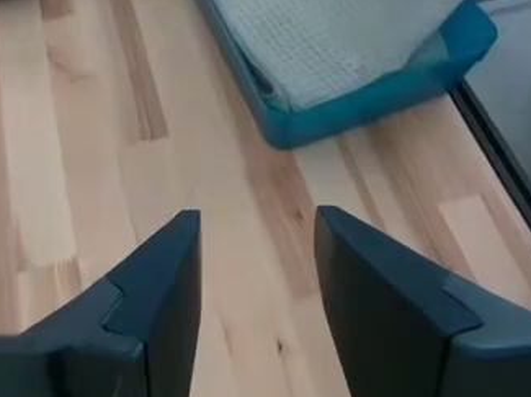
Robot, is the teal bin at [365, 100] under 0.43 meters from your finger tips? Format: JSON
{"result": true}

